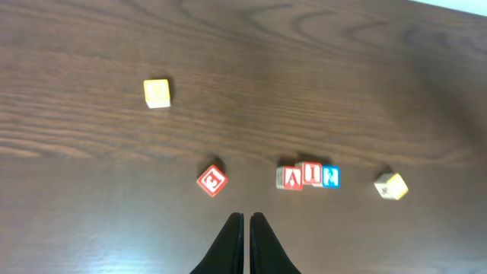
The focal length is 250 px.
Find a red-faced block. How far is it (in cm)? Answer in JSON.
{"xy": [312, 170], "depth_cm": 36.2}
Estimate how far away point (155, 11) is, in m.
0.379
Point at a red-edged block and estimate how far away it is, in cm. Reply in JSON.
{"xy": [211, 181], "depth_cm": 32.6}
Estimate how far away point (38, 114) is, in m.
0.317
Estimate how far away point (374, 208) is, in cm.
41.1
